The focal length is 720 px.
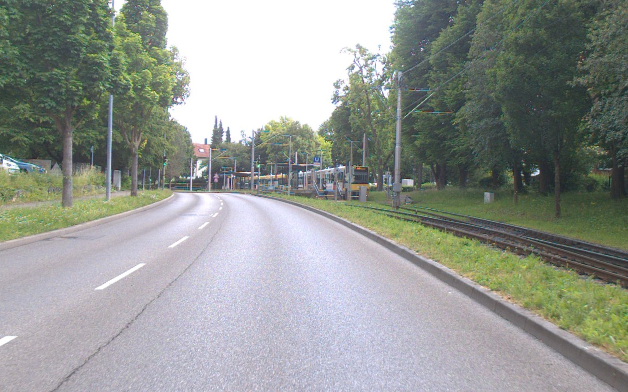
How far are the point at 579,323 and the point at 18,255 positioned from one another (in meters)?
10.9

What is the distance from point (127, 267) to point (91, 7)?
12950 millimetres

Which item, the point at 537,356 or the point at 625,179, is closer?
the point at 537,356

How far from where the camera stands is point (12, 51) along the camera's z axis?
70.9 feet

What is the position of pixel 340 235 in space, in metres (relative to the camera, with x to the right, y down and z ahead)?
(0.69, 0.98, 18.72)

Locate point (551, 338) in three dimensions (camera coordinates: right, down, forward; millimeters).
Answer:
(2205, 1258, 6733)

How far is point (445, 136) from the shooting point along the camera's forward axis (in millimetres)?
56550

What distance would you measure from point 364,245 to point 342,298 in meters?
6.97

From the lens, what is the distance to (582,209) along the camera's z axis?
3422 centimetres

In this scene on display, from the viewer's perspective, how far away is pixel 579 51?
30.4 metres

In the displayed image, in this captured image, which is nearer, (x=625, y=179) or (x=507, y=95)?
(x=507, y=95)

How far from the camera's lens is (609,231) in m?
26.1

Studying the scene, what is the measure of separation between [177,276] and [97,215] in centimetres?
1329

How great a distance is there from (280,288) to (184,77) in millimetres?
30532

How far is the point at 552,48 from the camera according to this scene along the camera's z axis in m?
31.4

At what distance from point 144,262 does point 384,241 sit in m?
6.03

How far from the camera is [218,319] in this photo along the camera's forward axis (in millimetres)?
7722

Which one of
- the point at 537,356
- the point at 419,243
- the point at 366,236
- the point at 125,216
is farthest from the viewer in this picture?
the point at 125,216

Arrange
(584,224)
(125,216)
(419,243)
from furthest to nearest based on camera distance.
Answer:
(584,224) > (125,216) > (419,243)

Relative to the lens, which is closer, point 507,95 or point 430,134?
point 507,95

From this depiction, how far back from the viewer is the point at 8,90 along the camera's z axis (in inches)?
881

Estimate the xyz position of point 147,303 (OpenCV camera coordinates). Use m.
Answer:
(-2.02, 1.24, 8.81)

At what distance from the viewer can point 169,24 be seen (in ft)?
122
